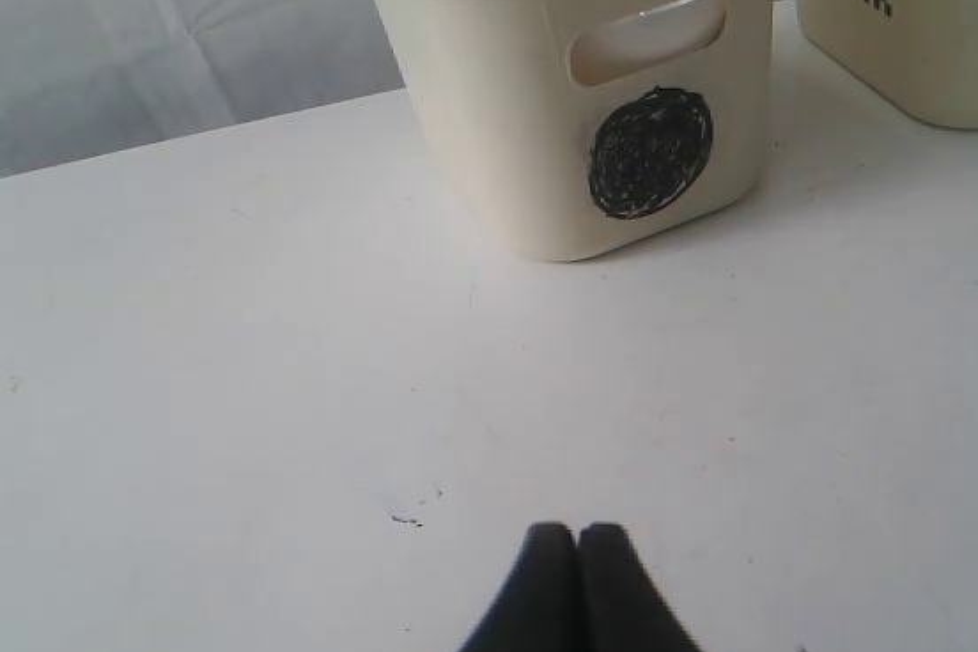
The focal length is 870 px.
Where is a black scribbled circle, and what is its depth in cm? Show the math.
Pixel: (651, 149)
Edge pixels: (591, 184), (710, 121)
Size in pixels = √((710 - 591)² + (184 - 121)²) = 135 px
Real size ≈ 6.8 cm
Distance from the camera = focal length × real size / size in pixels = 870 × 6.8 / 135 = 43.8 cm
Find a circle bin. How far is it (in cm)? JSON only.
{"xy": [580, 149], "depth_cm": 41.5}
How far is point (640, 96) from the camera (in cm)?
40.8
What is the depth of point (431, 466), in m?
0.365
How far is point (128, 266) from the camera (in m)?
0.552
